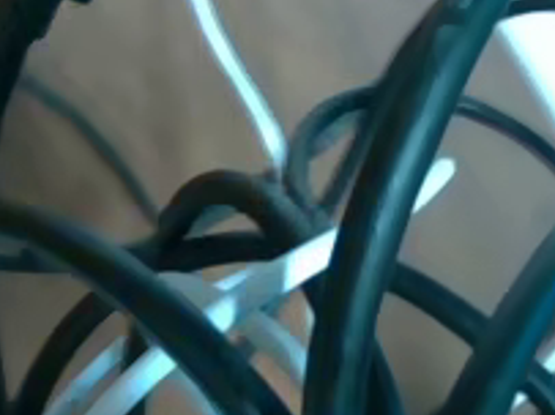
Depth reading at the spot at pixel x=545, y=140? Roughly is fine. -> That's 61 cm.
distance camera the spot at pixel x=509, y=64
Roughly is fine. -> Depth: 60 cm.
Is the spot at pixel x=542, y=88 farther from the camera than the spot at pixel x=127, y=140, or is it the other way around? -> My answer is the spot at pixel x=542, y=88.
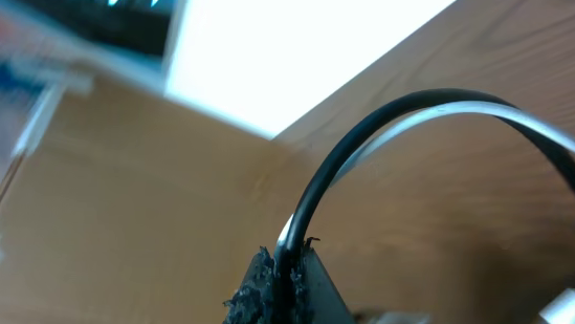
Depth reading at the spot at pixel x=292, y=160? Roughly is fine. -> That's 84 cm.
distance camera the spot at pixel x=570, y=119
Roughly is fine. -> Depth: 29 cm.
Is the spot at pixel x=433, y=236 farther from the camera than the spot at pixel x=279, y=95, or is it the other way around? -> My answer is the spot at pixel x=279, y=95.
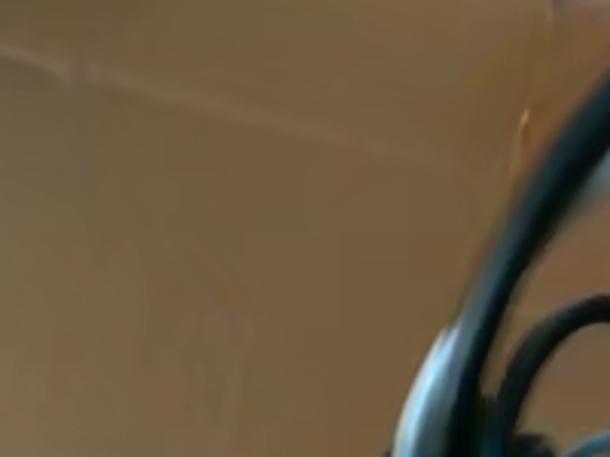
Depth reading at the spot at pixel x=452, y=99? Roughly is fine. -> That's 95 cm.
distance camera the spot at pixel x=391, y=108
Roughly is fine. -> Depth: 94 cm.
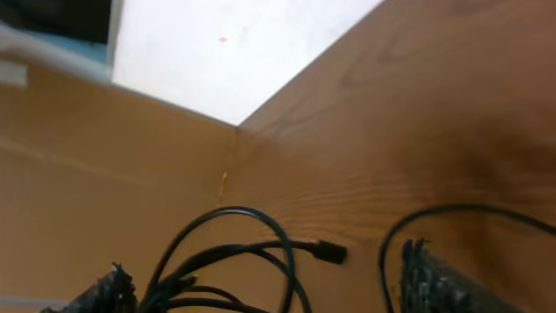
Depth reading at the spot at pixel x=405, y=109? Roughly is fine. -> That's 43 cm.
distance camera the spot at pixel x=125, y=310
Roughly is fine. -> Depth: 8 cm.
